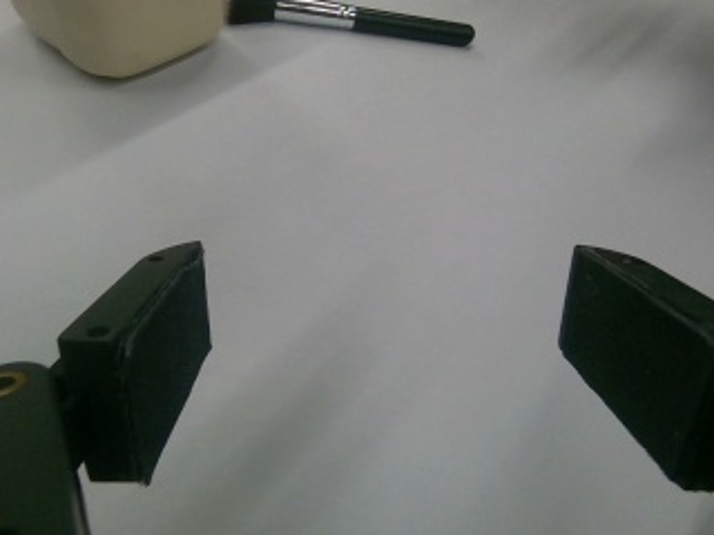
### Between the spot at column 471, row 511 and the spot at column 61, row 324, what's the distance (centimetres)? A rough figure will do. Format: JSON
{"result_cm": 14}

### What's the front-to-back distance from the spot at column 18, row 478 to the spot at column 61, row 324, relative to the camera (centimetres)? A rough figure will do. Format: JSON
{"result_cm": 11}

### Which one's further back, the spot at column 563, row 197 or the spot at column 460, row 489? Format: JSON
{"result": "spot at column 563, row 197"}

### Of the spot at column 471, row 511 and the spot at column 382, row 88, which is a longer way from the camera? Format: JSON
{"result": "spot at column 382, row 88"}

